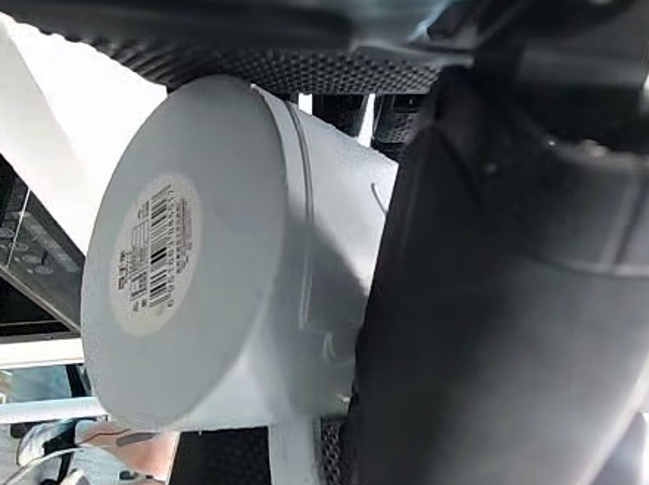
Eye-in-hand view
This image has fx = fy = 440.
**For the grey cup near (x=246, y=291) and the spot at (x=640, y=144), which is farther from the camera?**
grey cup near (x=246, y=291)

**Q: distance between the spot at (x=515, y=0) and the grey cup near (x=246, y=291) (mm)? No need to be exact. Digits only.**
52

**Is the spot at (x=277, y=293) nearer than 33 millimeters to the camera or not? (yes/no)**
no

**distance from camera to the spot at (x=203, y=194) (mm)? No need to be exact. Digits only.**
78

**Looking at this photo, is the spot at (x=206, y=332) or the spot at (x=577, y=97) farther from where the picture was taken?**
spot at (x=206, y=332)

